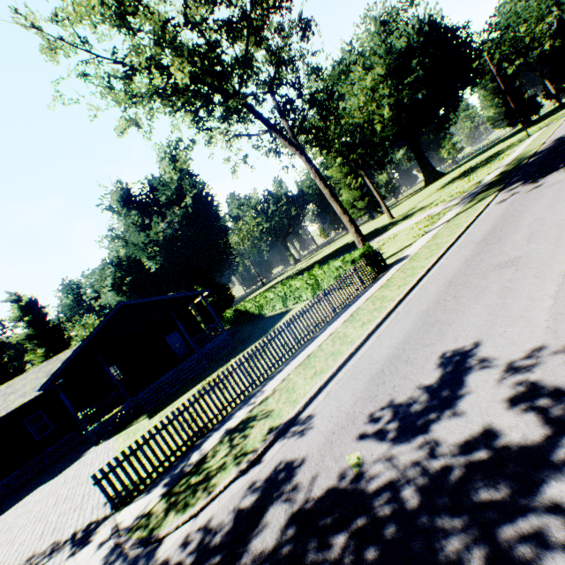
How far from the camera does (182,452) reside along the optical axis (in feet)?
28.3

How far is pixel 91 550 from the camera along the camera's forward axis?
6.68 m

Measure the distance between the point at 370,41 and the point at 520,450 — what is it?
6653 cm

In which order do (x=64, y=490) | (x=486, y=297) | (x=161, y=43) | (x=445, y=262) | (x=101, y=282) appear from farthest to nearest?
(x=101, y=282) → (x=161, y=43) → (x=64, y=490) → (x=445, y=262) → (x=486, y=297)

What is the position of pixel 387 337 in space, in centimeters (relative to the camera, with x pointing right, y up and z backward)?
(301, -157, -806)

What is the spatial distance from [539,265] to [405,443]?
19.2ft

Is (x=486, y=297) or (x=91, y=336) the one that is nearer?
(x=486, y=297)

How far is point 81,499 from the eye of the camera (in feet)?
33.3

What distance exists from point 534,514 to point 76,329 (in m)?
96.8

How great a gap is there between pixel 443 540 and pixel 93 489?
487 inches

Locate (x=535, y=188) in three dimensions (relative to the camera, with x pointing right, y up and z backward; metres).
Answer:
(12.00, 4.46, -13.41)

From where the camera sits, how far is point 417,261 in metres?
13.1

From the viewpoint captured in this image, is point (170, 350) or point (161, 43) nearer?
point (161, 43)

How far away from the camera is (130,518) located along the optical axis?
22.5 ft

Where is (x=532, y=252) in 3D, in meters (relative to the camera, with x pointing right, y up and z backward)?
(6.88, 0.84, -7.77)

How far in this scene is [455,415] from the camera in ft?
14.3

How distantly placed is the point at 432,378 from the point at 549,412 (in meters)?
1.93

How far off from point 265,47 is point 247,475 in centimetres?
2083

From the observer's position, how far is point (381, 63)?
4947 cm

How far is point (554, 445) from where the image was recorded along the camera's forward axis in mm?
3225

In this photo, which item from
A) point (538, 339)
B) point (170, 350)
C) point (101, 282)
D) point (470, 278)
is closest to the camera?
point (538, 339)

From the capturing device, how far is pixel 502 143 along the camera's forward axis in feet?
185
